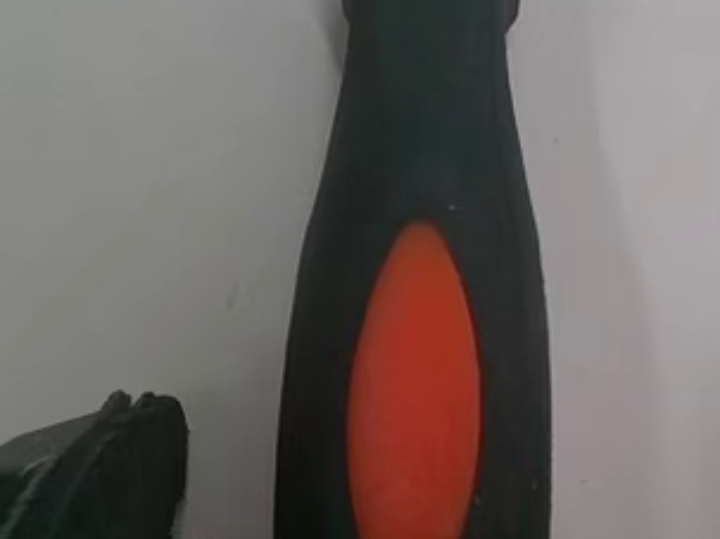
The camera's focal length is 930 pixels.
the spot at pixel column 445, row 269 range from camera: 0.085 m
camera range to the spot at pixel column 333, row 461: 0.082 m
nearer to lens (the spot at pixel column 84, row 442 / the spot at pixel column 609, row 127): the spot at pixel column 84, row 442
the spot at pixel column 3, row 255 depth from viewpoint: 0.112 m
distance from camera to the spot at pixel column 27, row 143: 0.118 m
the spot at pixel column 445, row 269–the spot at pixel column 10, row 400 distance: 0.052 m
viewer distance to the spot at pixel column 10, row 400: 0.105 m
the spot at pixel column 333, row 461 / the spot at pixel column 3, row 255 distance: 0.053 m
